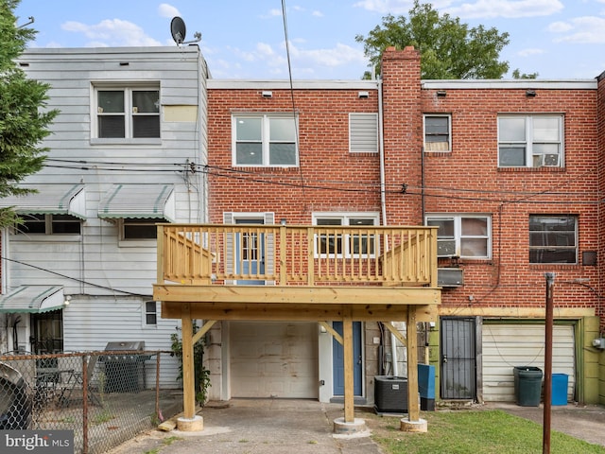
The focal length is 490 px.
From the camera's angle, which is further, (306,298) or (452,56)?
(452,56)

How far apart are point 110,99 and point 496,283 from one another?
10.2 m

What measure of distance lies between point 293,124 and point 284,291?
17.4ft

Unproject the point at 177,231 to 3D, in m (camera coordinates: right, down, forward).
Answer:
(-2.12, 0.07, 8.29)

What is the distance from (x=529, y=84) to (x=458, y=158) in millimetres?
2505

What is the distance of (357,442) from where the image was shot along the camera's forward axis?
780cm

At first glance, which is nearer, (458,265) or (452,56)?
(458,265)

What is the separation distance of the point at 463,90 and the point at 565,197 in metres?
3.61

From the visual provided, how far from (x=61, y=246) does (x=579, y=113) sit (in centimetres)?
1271

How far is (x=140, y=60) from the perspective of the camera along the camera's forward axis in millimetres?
11414

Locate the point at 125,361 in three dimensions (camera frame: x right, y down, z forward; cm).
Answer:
(-382, 291, 1055)

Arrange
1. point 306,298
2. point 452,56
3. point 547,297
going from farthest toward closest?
1. point 452,56
2. point 306,298
3. point 547,297

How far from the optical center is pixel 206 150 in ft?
38.8

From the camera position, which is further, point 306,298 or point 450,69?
point 450,69

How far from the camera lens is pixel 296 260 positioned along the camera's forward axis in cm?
1163

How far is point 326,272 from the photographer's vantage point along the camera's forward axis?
830 centimetres

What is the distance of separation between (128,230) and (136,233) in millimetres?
205

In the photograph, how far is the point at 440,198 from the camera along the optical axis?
11.9 meters

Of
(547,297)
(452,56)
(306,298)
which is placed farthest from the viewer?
(452,56)

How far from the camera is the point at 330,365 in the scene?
11547 mm

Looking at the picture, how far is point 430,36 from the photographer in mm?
20859

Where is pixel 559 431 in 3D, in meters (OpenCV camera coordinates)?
(4.91, 3.92, 9.37)

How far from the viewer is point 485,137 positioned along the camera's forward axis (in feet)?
39.2
